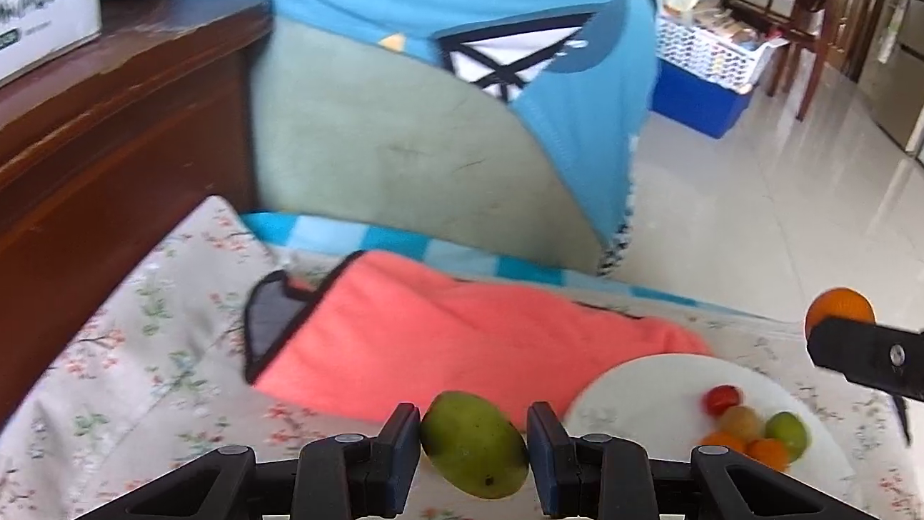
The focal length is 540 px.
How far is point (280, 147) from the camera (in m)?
0.431
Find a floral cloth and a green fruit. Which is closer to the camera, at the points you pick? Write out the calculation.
Floral cloth: pixel (146, 391), depth ≈ 26.9 cm
Green fruit: pixel (470, 443), depth ≈ 13.6 cm
Depths: 13.6 < 26.9
Closer to the camera: green fruit
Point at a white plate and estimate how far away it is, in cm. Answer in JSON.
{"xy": [649, 401], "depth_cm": 31.1}
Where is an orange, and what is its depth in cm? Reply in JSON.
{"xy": [840, 301], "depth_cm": 15.5}
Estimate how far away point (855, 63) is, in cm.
323.2
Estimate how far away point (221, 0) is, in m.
0.342
